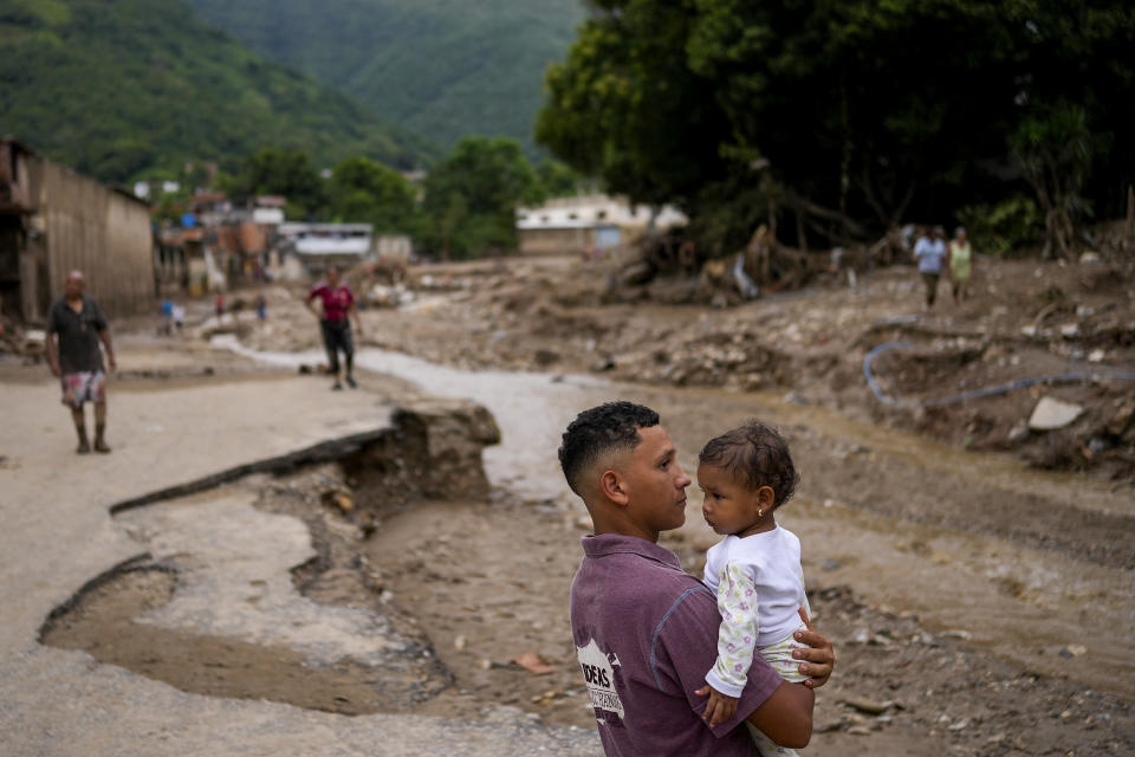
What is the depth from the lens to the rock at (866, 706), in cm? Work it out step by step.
Edge pixels: (838, 701), (894, 707)
Actual size across the line of sight ≈ 29.4 cm
Size in pixels = √((894 - 838)² + (707 - 701)²) = 56 px
Focal length ≈ 920 px
Distance = focal length × actual size / size in pixels = 920 × 29.4 / 56 = 483.0 cm
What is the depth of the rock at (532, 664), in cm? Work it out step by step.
Edge pixels: (520, 655), (551, 672)
Actual size across the line of sight ≈ 20.3 cm
Size in pixels = √((551 - 520)² + (672 - 655)²) = 35 px
Distance = focal length × actual size / size in pixels = 920 × 20.3 / 35 = 533.6 cm
